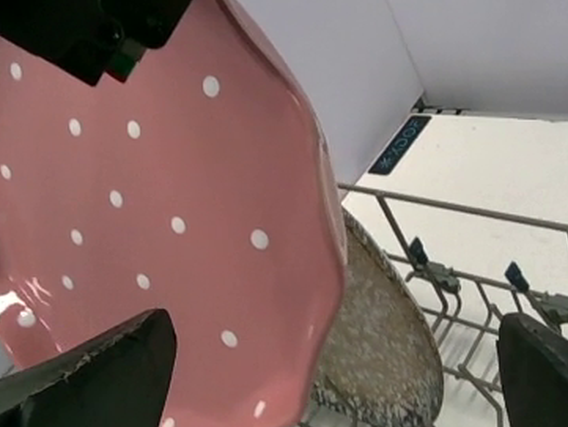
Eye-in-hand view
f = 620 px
1. How far into the scene is the spot at pixel (480, 386), counting from the camera? (Unit: cm)
43.8
2. Looking at this photo, what's the depth of the spot at pixel (79, 95)? (Unit: cm)
22.5
3. Find the depth of the spot at pixel (227, 366). (Unit: cm)
22.9
